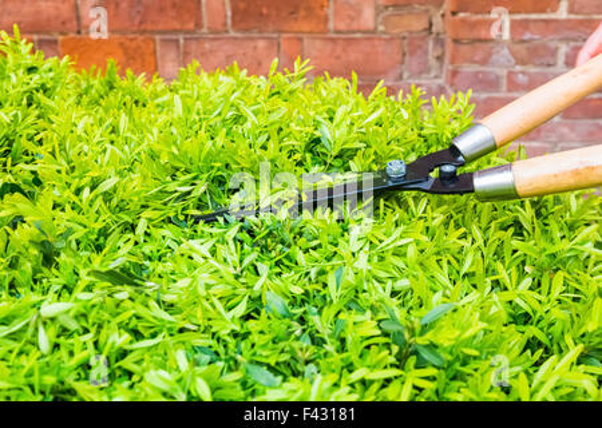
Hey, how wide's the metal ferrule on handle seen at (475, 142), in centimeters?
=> about 3.4 centimeters
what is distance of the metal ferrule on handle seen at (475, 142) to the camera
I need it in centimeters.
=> about 101.8 centimeters
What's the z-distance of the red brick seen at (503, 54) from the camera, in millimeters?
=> about 1697 millimeters
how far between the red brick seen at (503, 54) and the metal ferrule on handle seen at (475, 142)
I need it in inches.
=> about 28.9 inches
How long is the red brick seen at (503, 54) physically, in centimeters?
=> about 19.7 centimeters
